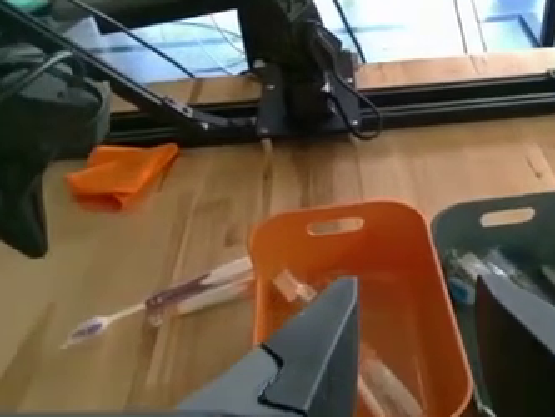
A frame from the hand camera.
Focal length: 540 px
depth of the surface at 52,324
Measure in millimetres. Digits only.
518

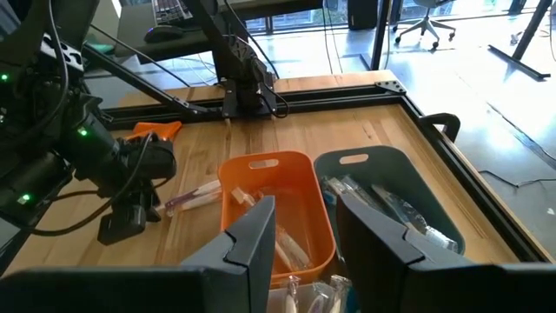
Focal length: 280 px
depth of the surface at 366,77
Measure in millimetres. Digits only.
782

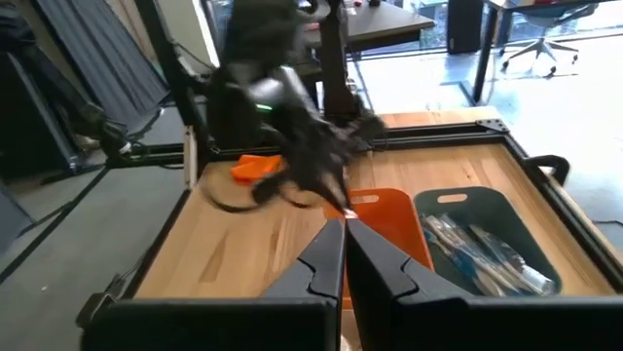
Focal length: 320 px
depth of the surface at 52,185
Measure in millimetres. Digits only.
2353

